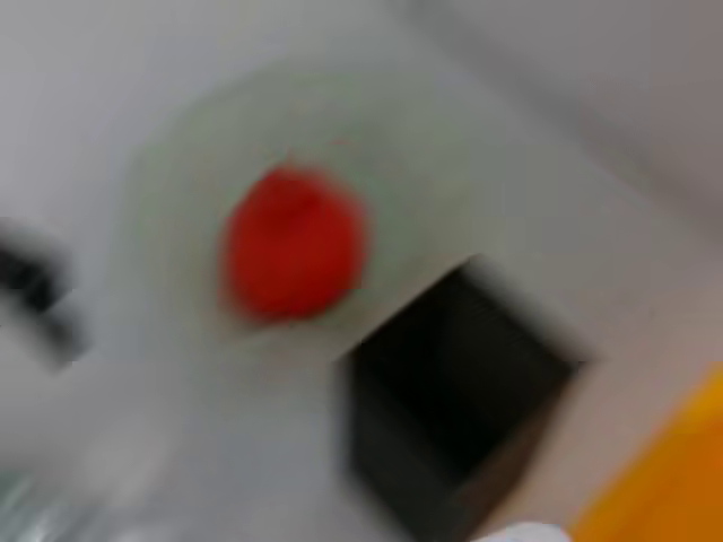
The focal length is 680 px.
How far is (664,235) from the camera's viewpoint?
17.46 inches

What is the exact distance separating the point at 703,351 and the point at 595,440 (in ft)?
0.290

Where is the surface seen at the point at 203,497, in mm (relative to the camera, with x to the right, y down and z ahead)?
(-84, 115, 351)

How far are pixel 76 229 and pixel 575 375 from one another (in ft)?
1.108

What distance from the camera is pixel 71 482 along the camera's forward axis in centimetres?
35.7

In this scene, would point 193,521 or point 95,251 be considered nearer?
point 193,521

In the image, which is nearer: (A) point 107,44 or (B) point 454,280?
(B) point 454,280

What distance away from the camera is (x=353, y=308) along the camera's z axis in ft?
1.365

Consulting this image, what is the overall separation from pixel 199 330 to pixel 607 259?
0.256 meters

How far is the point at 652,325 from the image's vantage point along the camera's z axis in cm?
40.6

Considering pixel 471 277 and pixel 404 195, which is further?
pixel 404 195

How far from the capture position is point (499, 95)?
0.520 meters

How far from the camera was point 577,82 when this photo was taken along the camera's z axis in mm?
501

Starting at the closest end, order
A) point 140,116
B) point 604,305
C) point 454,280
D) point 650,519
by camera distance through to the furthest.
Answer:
point 454,280
point 650,519
point 604,305
point 140,116

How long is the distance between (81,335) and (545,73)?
0.375 meters

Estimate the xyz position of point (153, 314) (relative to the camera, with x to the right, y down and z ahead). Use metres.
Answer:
(-0.131, 0.025, 0.416)

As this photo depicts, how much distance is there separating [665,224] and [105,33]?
461 mm

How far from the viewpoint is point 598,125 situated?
0.499 metres

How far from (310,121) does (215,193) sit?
0.094 m

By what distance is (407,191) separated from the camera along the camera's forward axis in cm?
46.6

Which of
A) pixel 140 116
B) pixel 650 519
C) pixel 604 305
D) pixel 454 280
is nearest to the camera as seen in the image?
pixel 454 280

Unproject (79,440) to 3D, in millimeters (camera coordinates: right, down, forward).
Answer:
(-155, 90, 370)

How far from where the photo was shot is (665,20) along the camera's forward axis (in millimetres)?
418
